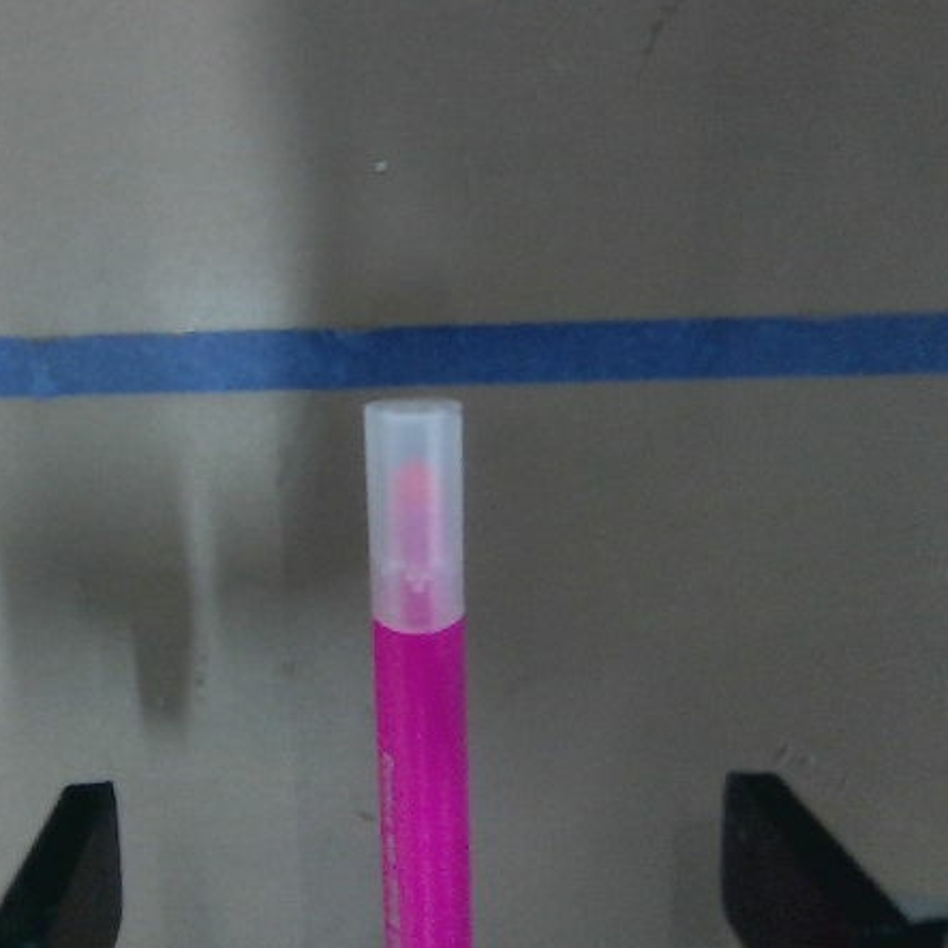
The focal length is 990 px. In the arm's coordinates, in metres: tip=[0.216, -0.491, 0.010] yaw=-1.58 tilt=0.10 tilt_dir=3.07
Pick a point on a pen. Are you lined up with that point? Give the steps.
Pen: pixel (416, 739)
Where the gripper would land: (410, 773)
Offset right in the picture: about 0.001 m
Offset up in the picture: about 0.007 m
Picture right, in the arm's axes = (cos(yaw), sin(yaw)) = (cos(-1.58), sin(-1.58)) = (-0.009, -1.000)
Picture up, in the arm's axes = (-sin(yaw), cos(yaw)) = (1.000, -0.009)
Move = offset right * picture right + offset up * picture up = 0.001 * (-0.009, -1.000) + 0.007 * (1.000, -0.009) = (0.007, -0.001) m
New position = tip + move = (0.216, -0.491) + (0.007, -0.001) = (0.223, -0.492) m
Length of the move = sqrt(0.007^2 + (-0.001)^2) = 0.007 m
Lined up (within 0.02 m)? 0.007 < 0.02, so yes
